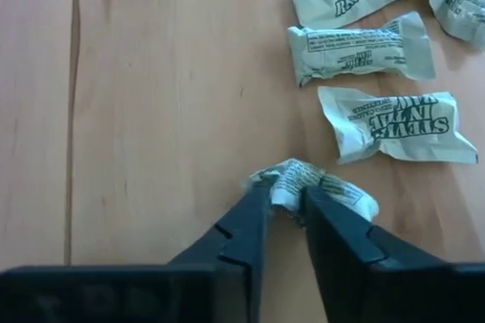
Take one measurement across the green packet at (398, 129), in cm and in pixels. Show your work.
Actual size ≈ 2.3 cm
Edges: (398, 96), (398, 158)
Apparent size = 158 - 96 = 62 px
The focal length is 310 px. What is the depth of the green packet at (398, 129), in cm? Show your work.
Distance from the camera = focal length * actual size / apparent size = 310 * 2.3 / 62 = 11.5 cm
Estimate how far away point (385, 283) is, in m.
0.055
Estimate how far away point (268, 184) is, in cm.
10.6
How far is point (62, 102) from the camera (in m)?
0.116
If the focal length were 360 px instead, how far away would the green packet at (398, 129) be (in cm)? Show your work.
Distance from the camera = focal length * actual size / apparent size = 360 * 2.3 / 62 = 13.4 cm
